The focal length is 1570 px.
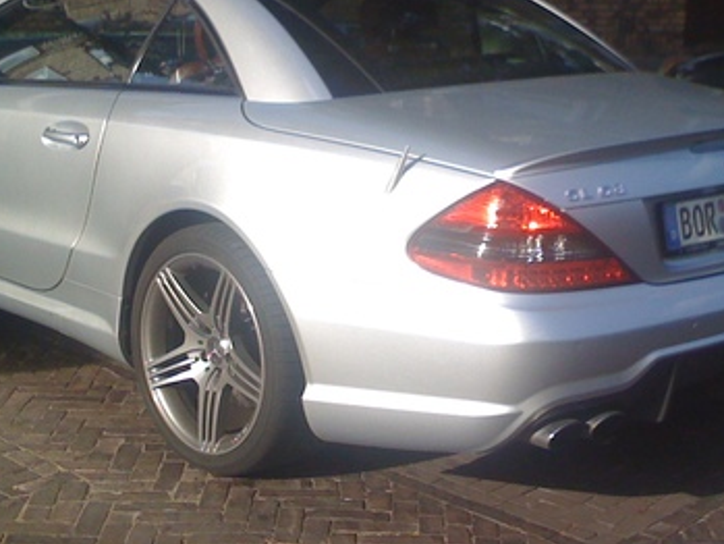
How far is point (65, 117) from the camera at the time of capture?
5237mm

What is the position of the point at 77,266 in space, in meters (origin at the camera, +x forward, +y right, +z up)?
(5.17, -0.94, 0.02)

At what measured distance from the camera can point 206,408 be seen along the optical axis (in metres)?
4.75

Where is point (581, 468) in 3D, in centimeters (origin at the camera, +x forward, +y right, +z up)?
(493, 69, -61)

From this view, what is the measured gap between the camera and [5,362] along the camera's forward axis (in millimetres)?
5934

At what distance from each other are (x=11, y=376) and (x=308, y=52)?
6.10 ft

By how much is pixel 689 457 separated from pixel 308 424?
4.41 feet

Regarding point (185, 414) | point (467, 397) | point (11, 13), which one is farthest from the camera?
point (11, 13)

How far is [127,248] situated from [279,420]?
86 cm

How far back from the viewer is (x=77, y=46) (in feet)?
17.9

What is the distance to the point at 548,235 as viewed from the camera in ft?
13.3

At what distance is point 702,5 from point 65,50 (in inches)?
492

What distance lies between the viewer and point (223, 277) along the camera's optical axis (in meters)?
4.57

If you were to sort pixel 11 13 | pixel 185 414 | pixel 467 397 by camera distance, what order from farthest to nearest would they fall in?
pixel 11 13
pixel 185 414
pixel 467 397

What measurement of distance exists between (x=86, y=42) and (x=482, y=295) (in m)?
2.09

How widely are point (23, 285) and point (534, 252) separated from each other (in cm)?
218

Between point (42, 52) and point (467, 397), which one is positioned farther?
point (42, 52)

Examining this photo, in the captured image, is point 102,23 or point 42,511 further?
point 102,23

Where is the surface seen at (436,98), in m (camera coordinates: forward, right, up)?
(4.59, 0.22, 0.51)

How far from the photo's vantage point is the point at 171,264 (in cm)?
474

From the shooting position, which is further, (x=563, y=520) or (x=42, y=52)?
(x=42, y=52)

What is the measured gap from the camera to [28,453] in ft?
16.3

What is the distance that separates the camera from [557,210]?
4.04m
